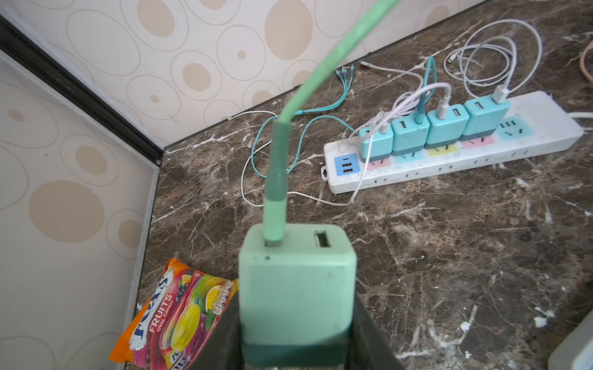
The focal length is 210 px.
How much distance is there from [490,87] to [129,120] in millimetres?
737

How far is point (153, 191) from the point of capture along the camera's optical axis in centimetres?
53.7

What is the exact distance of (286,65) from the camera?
0.492m

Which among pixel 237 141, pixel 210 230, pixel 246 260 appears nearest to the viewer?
pixel 246 260

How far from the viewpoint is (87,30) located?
1.200 ft

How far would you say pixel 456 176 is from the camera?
0.943ft

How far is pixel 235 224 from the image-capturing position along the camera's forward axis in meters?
0.359

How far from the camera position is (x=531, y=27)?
36.8cm

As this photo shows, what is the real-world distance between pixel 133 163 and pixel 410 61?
670mm

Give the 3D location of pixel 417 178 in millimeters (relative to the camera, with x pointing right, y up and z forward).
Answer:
(180, 9, 302)

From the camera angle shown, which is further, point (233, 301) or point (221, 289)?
point (221, 289)

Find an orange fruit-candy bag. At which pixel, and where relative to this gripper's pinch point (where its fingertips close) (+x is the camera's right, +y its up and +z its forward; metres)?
[179,317], offset (-0.151, -0.113, 0.180)

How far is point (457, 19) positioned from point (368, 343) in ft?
2.054

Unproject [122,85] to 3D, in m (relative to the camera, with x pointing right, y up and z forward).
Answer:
(-0.367, 0.200, 0.443)

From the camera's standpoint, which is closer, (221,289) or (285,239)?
(285,239)

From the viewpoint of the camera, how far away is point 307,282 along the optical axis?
7.0cm

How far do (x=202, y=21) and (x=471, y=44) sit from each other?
51.8 centimetres

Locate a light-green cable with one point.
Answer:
(303, 86)

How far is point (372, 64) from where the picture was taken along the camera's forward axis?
44.3 cm
